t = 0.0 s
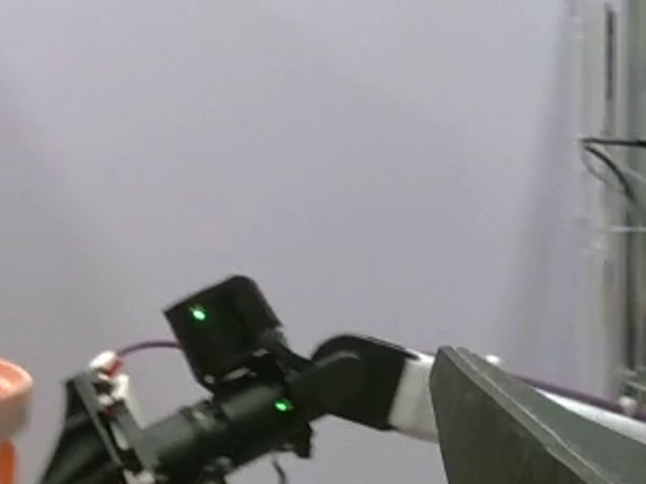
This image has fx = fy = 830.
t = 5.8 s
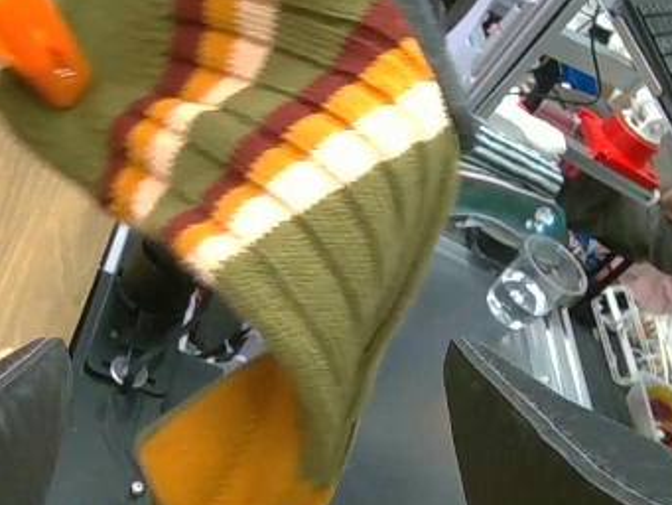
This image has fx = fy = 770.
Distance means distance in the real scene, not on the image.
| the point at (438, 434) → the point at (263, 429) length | 0.64 m |
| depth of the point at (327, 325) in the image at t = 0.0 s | 0.94 m |
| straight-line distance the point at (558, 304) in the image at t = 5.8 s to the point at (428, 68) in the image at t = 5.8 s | 0.83 m |
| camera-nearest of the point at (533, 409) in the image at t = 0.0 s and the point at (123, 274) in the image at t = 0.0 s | the point at (533, 409) in the image at t = 0.0 s |
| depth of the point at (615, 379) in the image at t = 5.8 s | 2.56 m |
